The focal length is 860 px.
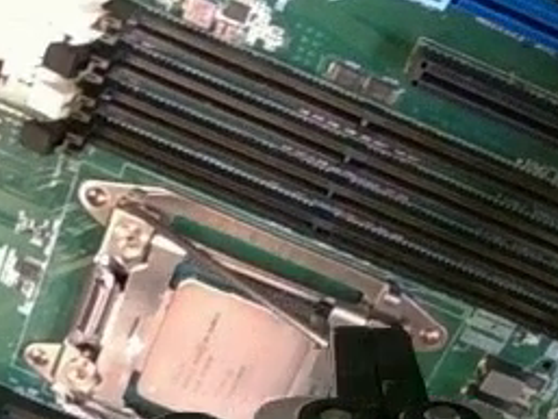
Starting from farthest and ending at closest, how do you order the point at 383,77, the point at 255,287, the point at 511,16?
1. the point at 255,287
2. the point at 383,77
3. the point at 511,16

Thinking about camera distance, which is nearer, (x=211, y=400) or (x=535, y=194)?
(x=535, y=194)

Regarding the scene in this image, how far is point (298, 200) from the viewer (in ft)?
0.71

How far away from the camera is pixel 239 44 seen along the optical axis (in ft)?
0.66

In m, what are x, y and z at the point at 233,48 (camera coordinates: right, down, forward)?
(-0.011, -0.038, 0.199)

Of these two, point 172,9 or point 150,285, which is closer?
point 172,9

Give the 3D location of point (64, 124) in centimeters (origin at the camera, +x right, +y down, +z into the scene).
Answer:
(-5.1, -2.0, 20.2)

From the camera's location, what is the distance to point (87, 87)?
20.2 centimetres

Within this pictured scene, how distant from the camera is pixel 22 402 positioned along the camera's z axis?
257 millimetres

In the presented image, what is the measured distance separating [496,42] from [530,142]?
0.03 m

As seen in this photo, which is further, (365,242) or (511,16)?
(365,242)

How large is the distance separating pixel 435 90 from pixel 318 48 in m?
0.03

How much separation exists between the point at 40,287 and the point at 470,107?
0.13 m

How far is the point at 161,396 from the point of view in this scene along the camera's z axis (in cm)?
24.1

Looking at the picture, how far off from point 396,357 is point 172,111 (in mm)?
93

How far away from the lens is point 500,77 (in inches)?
7.71

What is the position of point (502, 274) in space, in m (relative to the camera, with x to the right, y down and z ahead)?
(0.056, 0.016, 0.213)

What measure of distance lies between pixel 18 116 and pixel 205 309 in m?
0.07

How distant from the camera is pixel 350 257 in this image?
22.3cm

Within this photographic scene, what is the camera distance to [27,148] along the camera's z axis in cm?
19.9

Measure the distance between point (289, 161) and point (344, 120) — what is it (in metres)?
0.02

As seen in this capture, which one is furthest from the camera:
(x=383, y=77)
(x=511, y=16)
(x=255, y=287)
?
(x=255, y=287)

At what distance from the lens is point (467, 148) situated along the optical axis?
0.669 feet
